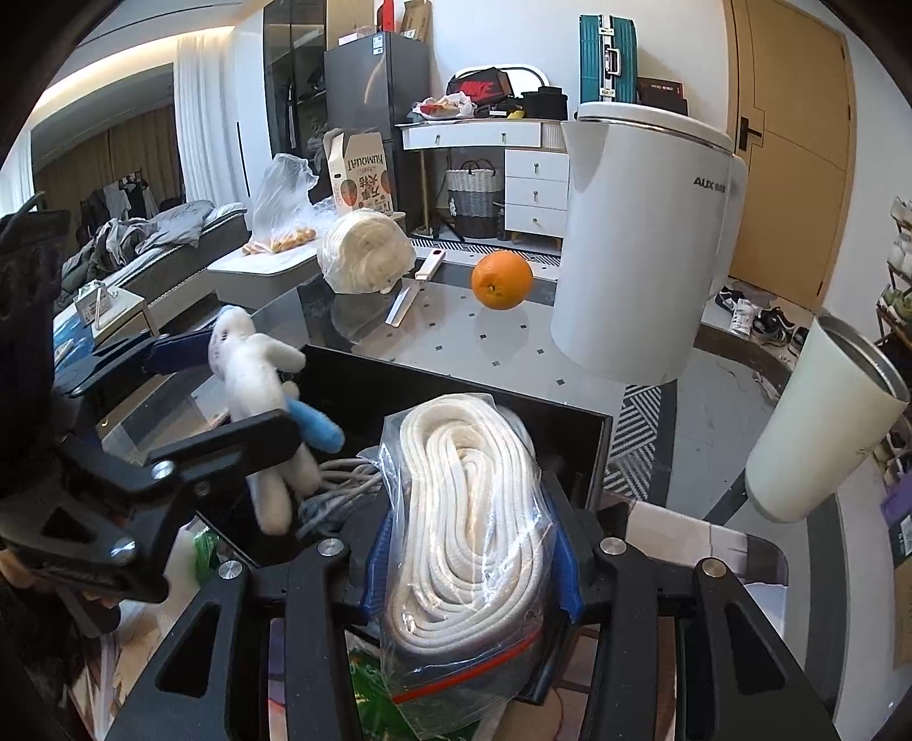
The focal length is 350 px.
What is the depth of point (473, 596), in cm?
7.7
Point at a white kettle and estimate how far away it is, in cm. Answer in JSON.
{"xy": [656, 181], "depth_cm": 17.5}
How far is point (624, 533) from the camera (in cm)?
11.7
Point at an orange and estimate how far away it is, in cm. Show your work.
Pixel: (501, 279)
Endpoints: (481, 259), (522, 300)
Span in pixels = sqrt((522 - 481)^2 + (300 - 259)^2) = 58 px
True span ≈ 6.0 cm
Depth = focal length * true span / span in pixels = 350 * 6.0 / 58 = 36.2 cm
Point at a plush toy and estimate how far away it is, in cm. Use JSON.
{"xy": [245, 358], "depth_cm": 11.2}
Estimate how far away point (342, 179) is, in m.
0.901
